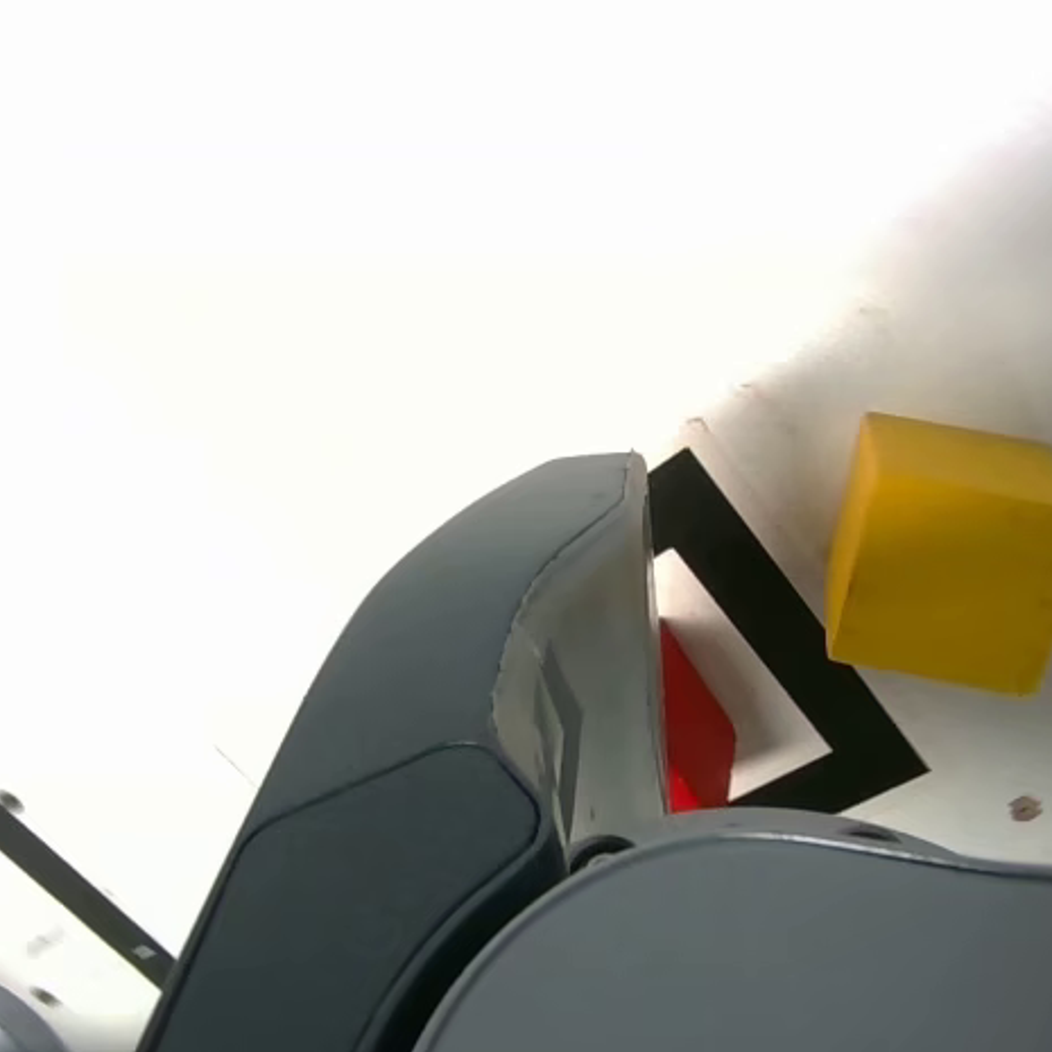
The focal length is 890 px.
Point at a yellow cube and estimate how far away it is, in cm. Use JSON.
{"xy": [967, 532], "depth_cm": 16.0}
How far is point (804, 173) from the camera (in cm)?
17.6
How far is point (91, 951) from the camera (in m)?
0.323
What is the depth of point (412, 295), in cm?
20.0
